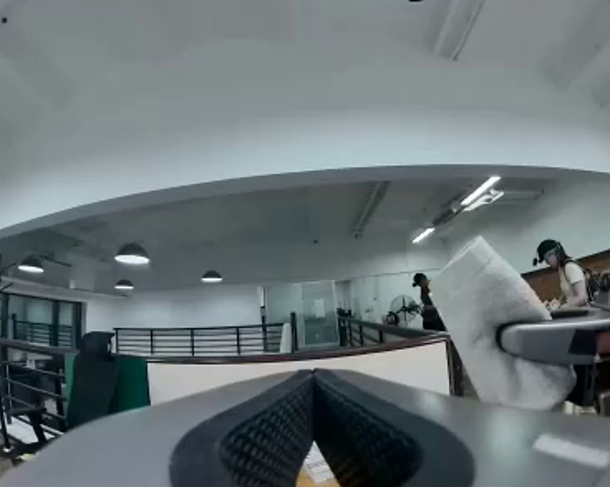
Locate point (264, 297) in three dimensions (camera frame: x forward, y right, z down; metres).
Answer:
(6.292, -1.048, 1.379)

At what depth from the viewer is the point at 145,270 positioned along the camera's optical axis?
6.285m

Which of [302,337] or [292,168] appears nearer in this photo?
[292,168]

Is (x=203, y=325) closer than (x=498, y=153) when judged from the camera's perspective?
No

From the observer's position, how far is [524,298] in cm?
16.4

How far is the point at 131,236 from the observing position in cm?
528.2

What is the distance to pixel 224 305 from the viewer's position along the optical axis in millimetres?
6369

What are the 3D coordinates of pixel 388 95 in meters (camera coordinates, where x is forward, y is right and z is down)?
(1.830, 0.673, -1.231)

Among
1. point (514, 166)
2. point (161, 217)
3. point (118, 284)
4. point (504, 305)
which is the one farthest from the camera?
point (118, 284)

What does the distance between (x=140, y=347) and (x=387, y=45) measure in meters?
8.831

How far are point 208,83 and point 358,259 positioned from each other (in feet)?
16.966

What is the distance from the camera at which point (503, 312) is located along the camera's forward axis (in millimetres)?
172

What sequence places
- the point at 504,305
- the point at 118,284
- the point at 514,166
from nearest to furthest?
1. the point at 504,305
2. the point at 514,166
3. the point at 118,284

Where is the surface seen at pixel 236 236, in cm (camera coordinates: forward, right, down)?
(602.5, -168.1, -18.7)

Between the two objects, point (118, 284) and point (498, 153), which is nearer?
point (498, 153)

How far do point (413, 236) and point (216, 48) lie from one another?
5.829 meters

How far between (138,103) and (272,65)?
4.186ft

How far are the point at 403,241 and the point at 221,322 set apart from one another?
5.290 metres

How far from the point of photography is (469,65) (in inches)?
75.57

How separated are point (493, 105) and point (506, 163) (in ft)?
2.132

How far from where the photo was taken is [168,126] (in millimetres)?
1843

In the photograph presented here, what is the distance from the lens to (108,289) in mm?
5723

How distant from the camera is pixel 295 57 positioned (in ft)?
6.381
